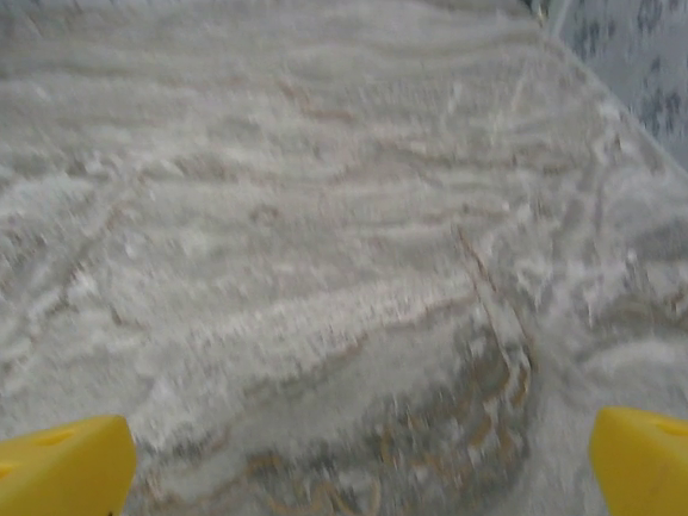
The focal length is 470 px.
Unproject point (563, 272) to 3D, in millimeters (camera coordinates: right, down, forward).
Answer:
(102, 7, 213)

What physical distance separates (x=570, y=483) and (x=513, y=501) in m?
0.022

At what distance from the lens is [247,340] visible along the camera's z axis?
0.191 m

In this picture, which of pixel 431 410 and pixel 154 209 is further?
pixel 154 209

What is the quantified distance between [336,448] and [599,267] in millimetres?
147

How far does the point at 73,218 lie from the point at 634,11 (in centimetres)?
42.4

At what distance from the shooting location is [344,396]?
17.6cm

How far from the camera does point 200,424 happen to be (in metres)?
0.169

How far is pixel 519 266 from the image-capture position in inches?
8.46

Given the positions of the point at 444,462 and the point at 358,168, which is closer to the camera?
the point at 444,462

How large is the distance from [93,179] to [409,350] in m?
0.190

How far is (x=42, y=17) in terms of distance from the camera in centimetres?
37.0

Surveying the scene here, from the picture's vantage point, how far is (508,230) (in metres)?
0.229

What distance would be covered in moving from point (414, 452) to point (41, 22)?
1.358ft

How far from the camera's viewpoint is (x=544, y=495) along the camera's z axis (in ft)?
0.505

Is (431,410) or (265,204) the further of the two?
(265,204)

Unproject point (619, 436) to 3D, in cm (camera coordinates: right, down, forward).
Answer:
(5.0, 3.3, 8.3)

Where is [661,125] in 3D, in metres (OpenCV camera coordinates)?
(0.243, -0.102, 0.346)

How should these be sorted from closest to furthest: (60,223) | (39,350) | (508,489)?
(508,489)
(39,350)
(60,223)

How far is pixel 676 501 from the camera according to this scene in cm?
6.9

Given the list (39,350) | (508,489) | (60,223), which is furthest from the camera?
(60,223)

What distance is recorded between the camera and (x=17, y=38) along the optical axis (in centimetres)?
34.8

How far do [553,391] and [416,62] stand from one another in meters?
0.248
